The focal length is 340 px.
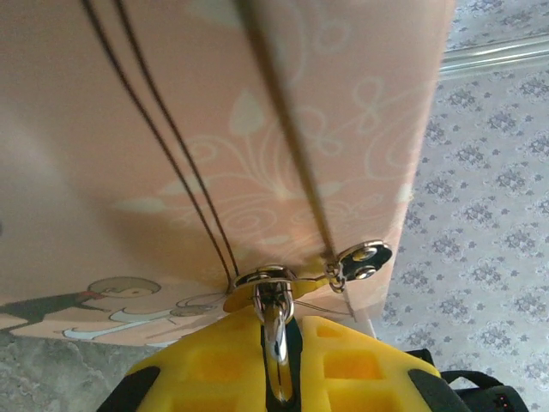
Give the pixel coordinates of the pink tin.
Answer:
(214, 129)

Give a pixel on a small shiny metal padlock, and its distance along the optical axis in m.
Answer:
(276, 330), 0.070 m

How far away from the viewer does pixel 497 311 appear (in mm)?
621

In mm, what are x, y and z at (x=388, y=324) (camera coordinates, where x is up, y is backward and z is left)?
(-232, -658, -215)

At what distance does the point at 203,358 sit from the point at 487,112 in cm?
76.4

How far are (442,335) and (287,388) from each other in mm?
683

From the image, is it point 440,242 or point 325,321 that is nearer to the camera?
point 325,321

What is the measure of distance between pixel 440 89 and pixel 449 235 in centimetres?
29.8

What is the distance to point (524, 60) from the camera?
0.645 metres

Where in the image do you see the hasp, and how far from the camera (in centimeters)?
(264, 279), 7.5 centimeters

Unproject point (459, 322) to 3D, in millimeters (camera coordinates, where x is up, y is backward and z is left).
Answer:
(-219, -632, -342)

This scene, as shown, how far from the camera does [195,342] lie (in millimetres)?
72

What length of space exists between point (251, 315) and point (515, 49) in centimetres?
78.9

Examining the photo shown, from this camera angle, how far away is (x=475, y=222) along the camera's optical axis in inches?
25.40

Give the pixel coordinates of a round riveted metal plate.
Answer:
[364,257]

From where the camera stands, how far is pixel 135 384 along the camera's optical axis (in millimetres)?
57

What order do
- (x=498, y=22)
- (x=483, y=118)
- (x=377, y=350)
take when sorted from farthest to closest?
(x=483, y=118) → (x=498, y=22) → (x=377, y=350)

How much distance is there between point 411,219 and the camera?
67.1 centimetres

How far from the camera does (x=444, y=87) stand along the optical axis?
2.244 feet

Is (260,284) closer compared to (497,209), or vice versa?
(260,284)

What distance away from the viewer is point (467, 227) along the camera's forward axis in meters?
0.648
